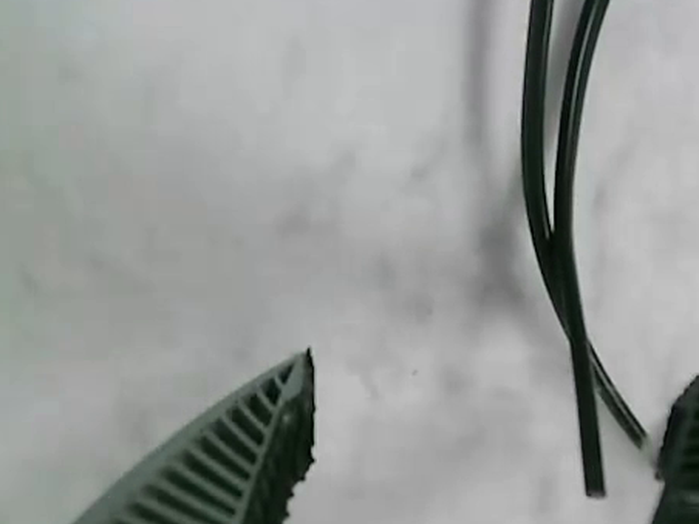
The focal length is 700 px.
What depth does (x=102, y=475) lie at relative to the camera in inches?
6.08

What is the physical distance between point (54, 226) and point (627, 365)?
0.125 m

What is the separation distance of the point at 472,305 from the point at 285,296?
0.040 meters

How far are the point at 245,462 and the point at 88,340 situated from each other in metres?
0.067

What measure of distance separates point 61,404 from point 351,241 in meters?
0.072

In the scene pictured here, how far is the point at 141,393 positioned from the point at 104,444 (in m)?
0.014

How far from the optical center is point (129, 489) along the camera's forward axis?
9.2cm

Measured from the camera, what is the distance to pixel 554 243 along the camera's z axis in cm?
14.5

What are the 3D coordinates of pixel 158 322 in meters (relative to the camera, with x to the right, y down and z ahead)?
(-0.041, 0.013, 0.150)

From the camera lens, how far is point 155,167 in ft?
0.484

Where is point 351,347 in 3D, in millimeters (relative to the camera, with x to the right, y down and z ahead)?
(1, 18, 150)

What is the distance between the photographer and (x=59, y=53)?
145mm

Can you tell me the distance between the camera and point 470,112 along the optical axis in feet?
0.475

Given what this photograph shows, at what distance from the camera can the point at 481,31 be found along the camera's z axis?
143mm

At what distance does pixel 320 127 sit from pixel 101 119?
0.151 ft

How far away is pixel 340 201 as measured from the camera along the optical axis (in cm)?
14.7

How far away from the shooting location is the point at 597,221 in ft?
0.480

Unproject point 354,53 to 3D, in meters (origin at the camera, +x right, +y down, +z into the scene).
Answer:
(0.001, -0.043, 0.144)
